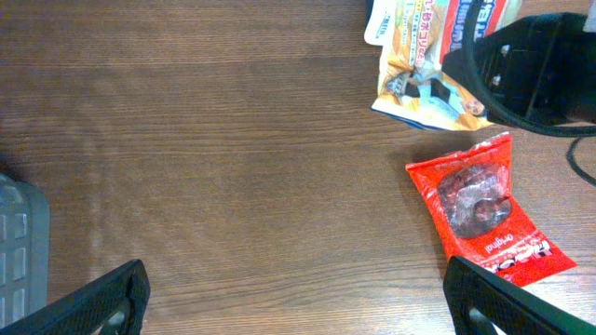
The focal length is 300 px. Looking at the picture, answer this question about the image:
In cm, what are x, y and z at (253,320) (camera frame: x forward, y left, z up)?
(32.6, 4.9, -16.5)

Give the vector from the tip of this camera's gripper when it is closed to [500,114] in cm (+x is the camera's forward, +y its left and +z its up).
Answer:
(10.6, -13.6, 7.0)

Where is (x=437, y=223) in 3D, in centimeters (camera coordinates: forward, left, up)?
(32.3, -14.8, -6.0)

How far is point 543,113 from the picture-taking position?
194mm

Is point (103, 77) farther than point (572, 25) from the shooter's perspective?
Yes

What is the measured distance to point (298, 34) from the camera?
13.98 inches

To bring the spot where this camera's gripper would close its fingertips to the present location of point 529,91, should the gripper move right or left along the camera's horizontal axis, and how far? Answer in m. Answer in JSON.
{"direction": "right", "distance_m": 0.147}

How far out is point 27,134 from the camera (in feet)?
1.087

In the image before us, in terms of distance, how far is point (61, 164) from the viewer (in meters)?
0.330

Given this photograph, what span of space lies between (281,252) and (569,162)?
0.357 meters

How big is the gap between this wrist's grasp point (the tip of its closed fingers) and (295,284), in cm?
25.4

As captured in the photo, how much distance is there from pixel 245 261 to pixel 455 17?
12.39 inches

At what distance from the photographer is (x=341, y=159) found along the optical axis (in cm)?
34.5

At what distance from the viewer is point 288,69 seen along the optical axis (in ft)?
1.152

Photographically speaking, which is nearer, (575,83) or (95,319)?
(95,319)

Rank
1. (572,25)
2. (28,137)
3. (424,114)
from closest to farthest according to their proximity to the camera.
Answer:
(572,25) → (424,114) → (28,137)

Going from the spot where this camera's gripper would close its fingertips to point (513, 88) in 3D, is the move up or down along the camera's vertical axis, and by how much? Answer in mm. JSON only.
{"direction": "up", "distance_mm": 87}

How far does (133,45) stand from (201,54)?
0.079 meters

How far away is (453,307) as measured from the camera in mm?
90

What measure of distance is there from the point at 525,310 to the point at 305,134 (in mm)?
292

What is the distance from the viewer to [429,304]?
1.103 feet

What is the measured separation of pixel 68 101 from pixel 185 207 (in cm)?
17.9

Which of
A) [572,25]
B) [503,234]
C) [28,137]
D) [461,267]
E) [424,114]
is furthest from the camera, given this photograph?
[28,137]

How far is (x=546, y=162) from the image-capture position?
356mm

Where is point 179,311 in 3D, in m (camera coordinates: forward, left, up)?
(0.323, 0.129, -0.154)

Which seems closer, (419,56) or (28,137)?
(419,56)
